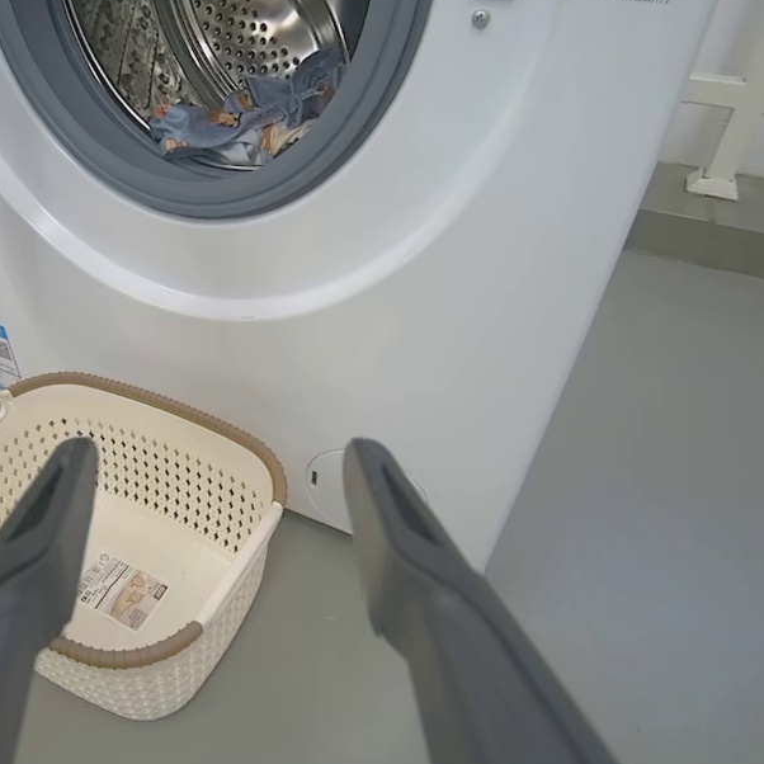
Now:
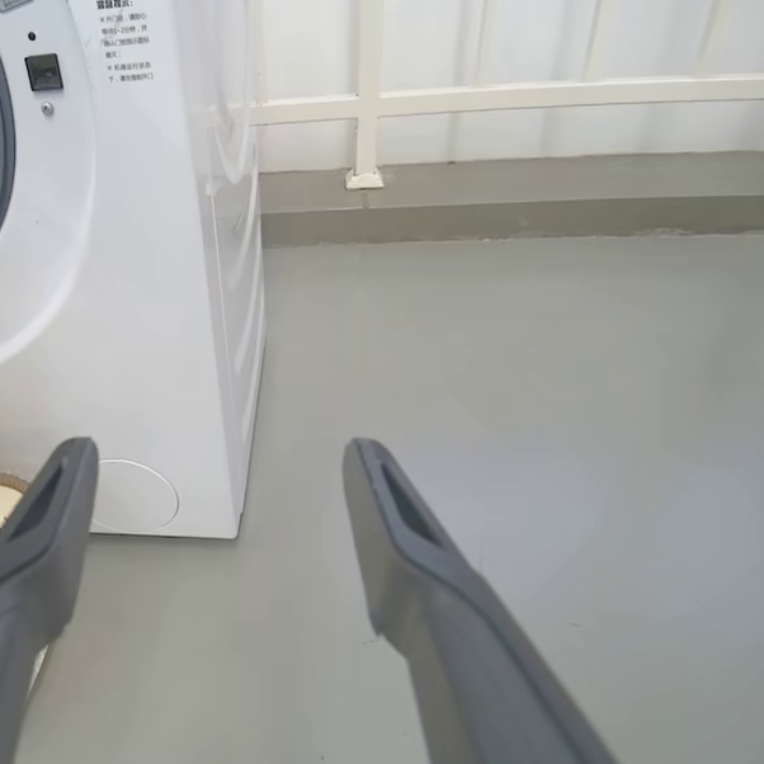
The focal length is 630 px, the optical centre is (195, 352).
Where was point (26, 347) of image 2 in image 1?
[328, 302]
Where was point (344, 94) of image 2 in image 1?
[725, 76]
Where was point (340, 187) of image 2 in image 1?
[679, 187]
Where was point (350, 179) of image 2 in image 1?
[695, 181]
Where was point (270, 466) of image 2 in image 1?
[530, 504]
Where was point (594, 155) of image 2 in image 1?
out of view
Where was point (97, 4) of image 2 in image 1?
out of view
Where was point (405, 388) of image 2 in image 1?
[718, 461]
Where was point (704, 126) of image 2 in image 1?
out of view
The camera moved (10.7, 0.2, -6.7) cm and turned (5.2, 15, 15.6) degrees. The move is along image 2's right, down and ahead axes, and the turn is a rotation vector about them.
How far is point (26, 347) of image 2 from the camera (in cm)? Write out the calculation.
Same point in image 1: (328, 302)
Lens distortion: small
Corrected for the turn = (328, 302) rotated by (-5.2, -15, -15.6) degrees = (153, 348)
Parallax in x = 153 - 26 = 127 px
Pixels from centre = 153 - 195 = -42 px
Depth = (focal length × move right - pixels from centre × move ahead) / parallax = (630 × 10.7 - (-42) × (-6.7)) / 127 = (6741 - 281.4) / 127 = 6459.6 / 127 = 50.9 cm
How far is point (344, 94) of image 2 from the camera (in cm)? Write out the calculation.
Same point in image 1: (725, 76)
Lens distortion: too large to triangulate
Depth by eye ≈ 109.0 cm
